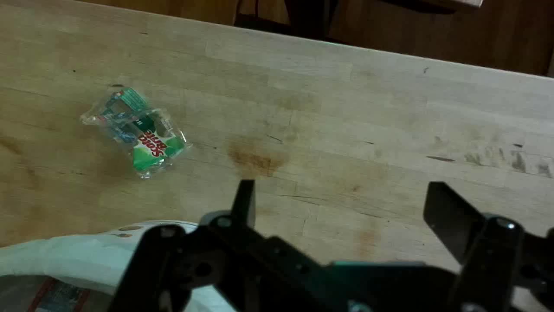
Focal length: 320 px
How far would I have to move to get from the surface at (531, 208) to the surface at (191, 182) in a straight line?
Options: 42.8 cm | 4.3 cm | 9.2 cm | 19.9 cm
42.8 cm
What depth does the camera see the surface at (191, 182) at?
Options: 85.1 cm | 43.9 cm
43.9 cm
So is the surface at (120, 173) further from the camera than 100 cm, would you say?
Options: Yes | No
No
what depth is the surface at (34, 272) at
Options: 23.6 cm | 39.5 cm
23.6 cm
Find the distance between the surface at (3, 213) and the camera.
Options: 29.9 cm | 48.6 cm
48.6 cm
